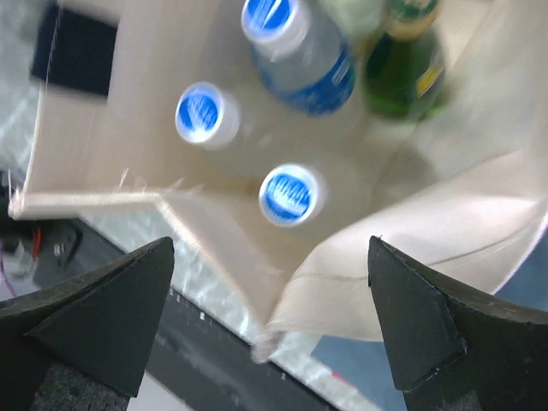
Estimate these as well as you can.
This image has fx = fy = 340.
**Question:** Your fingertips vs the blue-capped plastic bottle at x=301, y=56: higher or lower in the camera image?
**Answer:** lower

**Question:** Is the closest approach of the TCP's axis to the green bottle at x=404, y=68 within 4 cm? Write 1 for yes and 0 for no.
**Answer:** 0

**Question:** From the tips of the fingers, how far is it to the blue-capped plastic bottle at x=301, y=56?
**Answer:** 11.1 cm

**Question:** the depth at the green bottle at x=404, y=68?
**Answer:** 22.0 cm

